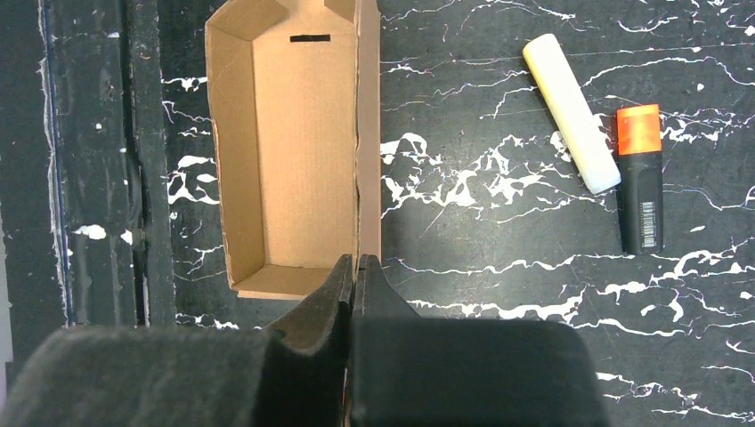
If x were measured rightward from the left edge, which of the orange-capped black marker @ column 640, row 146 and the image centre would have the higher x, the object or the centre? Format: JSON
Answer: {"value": "the object"}
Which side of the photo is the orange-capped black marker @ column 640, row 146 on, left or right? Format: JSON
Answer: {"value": "right"}
